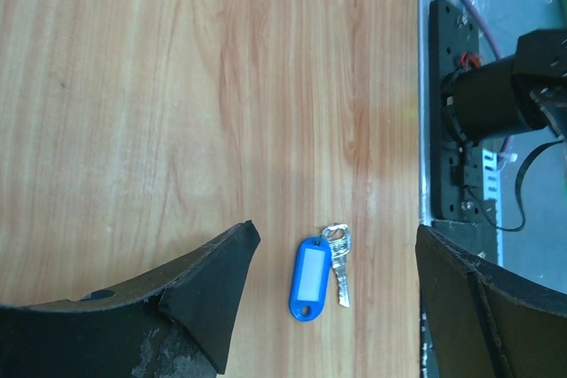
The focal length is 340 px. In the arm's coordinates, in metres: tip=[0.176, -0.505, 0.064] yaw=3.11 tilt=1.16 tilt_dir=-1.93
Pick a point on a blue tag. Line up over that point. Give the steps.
Blue tag: at (313, 253)
Going straight down, the gripper lands at: (276, 234)
Gap right in the image: about 0.022 m
Gap up in the image: about -0.010 m
Image right, in the arm's axes = (cos(yaw), sin(yaw)) = (cos(3.11), sin(3.11)) = (-1.000, 0.032)
Image up, in the arm's axes = (-sin(yaw), cos(yaw)) = (-0.032, -1.000)
Move = gap right * image right + gap up * image up = 0.022 * (-1.000, 0.032) + (-0.010) * (-0.032, -1.000) = (-0.022, 0.011) m
Goal = tip + move = (0.176, -0.505) + (-0.022, 0.011) = (0.154, -0.494) m
Length of the move = sqrt((-0.022)^2 + 0.011^2) = 0.025 m
Lined up before moving (within 0.02 m)? 0.025 >= 0.02, so no
